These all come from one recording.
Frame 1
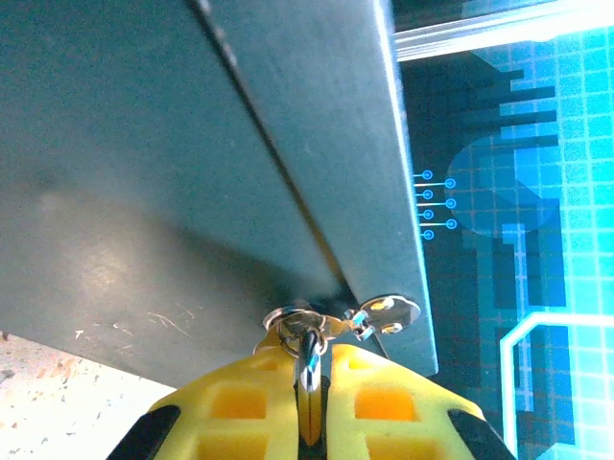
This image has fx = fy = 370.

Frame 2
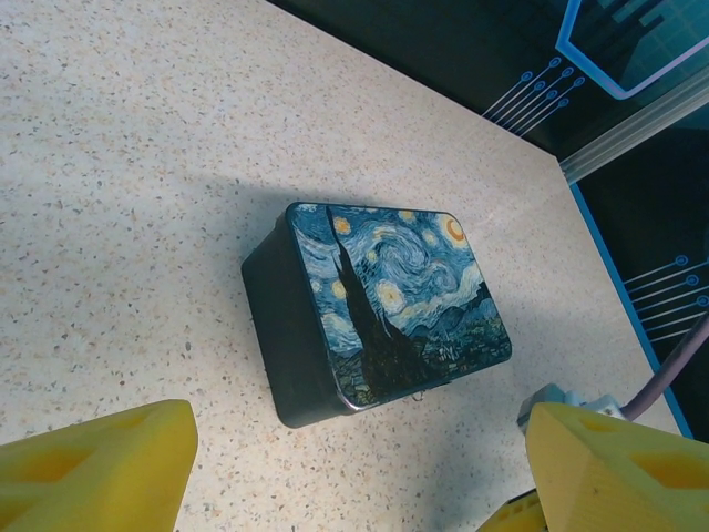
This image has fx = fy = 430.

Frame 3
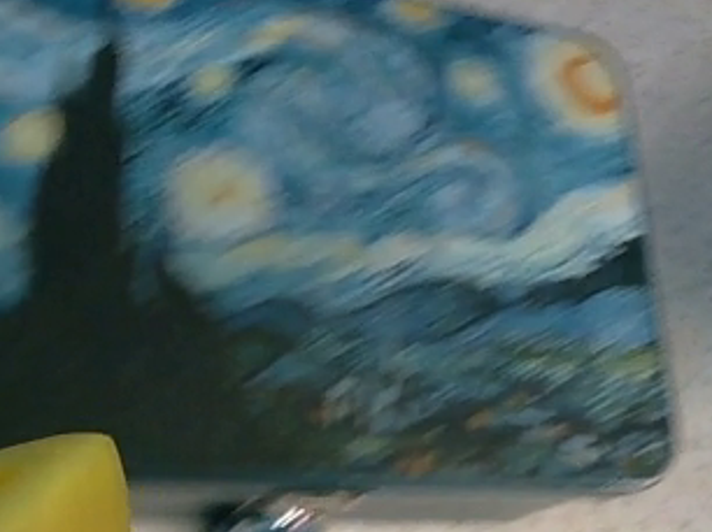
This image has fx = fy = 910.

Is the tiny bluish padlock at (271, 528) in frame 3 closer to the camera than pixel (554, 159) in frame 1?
Yes.
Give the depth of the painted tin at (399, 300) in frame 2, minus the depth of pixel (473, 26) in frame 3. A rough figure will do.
39 millimeters.
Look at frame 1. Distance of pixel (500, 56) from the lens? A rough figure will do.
661 millimeters.
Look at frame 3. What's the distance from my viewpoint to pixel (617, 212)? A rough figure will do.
236 millimeters.
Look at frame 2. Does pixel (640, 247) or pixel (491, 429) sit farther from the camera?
Pixel (640, 247).
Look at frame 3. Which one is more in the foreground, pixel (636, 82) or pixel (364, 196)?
Pixel (364, 196).
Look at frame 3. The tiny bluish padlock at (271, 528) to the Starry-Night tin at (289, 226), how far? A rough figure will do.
72 millimeters.
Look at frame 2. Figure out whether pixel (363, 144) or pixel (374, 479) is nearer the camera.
Pixel (374, 479).
